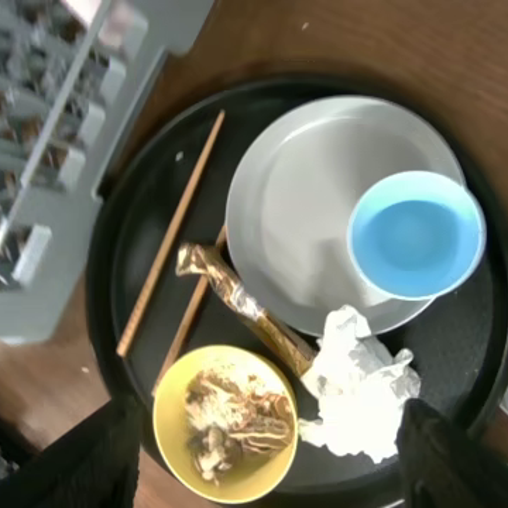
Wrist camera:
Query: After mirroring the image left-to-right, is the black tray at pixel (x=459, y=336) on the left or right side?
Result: Left
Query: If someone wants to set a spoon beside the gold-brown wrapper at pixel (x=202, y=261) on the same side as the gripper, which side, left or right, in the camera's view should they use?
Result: Right
